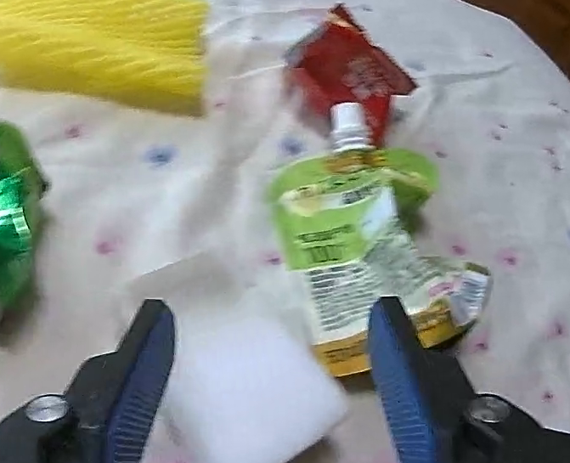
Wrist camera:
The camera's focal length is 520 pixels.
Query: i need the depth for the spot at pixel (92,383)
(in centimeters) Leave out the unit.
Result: 8.7
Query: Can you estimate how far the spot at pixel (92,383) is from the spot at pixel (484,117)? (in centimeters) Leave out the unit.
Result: 35.5
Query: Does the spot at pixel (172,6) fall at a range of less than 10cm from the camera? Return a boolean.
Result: false
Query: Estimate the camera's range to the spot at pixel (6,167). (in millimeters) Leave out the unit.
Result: 186
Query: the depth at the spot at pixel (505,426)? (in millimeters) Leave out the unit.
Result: 76
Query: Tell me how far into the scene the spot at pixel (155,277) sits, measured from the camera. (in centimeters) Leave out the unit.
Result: 17.8
